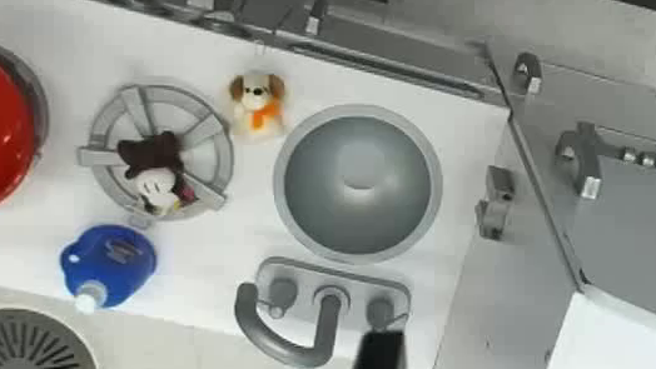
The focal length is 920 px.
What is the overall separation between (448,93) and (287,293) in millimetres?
253

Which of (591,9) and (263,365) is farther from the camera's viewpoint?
(263,365)

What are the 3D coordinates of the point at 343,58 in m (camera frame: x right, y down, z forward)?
(0.018, -0.123, 0.927)

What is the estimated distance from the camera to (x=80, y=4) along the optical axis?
2.895ft

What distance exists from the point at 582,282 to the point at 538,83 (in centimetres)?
48.2

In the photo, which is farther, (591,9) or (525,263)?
(591,9)

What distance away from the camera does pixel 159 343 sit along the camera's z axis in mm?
1495

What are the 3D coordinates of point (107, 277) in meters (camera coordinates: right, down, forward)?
(-0.193, 0.084, 0.864)

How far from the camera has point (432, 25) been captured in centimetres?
129.4

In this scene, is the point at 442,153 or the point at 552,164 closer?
the point at 552,164

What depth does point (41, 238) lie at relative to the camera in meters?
0.963

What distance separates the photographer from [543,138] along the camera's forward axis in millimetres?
802

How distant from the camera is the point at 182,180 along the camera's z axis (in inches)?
34.76

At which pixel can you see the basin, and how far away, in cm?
[357,183], 92.8 cm

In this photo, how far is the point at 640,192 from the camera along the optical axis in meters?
0.699

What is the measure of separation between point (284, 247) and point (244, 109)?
0.153 meters

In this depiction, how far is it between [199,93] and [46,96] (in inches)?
5.44

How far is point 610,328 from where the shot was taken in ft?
1.647
